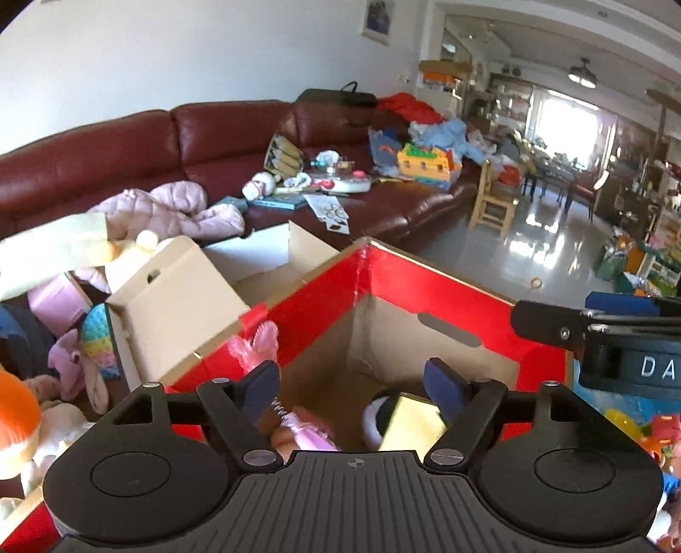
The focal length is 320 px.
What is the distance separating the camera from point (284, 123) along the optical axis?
1.461m

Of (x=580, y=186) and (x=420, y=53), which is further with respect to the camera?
(x=580, y=186)

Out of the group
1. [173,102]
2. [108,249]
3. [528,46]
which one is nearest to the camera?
[108,249]

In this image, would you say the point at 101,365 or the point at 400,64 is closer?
the point at 101,365

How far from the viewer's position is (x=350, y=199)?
4.569ft

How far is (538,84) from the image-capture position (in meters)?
3.634

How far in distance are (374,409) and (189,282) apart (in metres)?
0.384

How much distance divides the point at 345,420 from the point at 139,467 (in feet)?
1.314

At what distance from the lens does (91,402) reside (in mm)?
376

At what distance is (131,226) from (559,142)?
525.5 centimetres

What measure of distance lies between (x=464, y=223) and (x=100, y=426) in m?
2.791

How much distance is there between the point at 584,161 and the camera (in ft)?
11.701

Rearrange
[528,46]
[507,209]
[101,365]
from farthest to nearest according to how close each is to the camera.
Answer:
[528,46], [507,209], [101,365]

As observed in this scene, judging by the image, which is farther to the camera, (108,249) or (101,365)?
(108,249)

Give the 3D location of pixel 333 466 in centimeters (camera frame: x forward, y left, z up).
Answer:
(5.8, 0.4, -3.6)

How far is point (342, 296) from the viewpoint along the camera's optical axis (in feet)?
1.164

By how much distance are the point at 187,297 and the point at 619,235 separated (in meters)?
3.361

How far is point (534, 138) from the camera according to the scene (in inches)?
156.91

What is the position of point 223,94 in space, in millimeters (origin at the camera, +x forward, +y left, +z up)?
(1270, 651, 969)

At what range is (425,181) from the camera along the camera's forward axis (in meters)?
1.940

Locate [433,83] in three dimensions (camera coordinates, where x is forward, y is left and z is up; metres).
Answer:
(2.638, -0.786, 2.062)

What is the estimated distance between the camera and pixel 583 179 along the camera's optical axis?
366.3 centimetres

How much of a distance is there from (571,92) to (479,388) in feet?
18.137
